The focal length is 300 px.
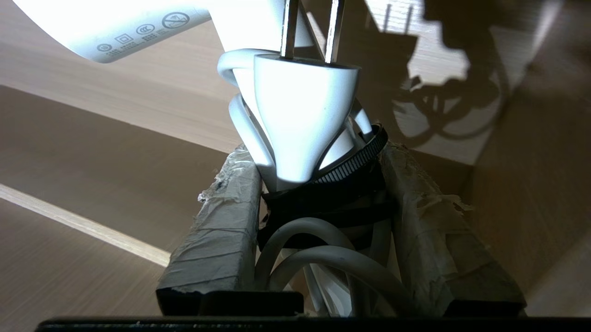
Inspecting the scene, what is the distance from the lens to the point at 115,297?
185 mm

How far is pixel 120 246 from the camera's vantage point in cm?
21.2

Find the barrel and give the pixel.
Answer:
(124,27)

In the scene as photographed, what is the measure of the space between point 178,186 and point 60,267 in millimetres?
93

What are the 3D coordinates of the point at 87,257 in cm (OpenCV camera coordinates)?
(-14.6, 6.4, 20.5)

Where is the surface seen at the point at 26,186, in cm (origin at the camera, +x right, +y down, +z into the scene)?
(-21.4, 1.5, 23.2)

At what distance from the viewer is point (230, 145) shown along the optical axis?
0.271 m

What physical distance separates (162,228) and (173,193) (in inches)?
1.41

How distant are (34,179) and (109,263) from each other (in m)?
0.107

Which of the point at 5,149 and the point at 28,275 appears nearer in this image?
the point at 28,275

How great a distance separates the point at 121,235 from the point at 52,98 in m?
0.243

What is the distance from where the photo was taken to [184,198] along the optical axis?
237mm

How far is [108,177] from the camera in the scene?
248 mm

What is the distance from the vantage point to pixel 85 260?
20.3cm

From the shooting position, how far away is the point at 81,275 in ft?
0.636

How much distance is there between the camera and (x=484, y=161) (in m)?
0.202

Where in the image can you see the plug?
(304,106)

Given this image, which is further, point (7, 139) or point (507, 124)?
point (7, 139)

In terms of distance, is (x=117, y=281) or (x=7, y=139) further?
(x=7, y=139)
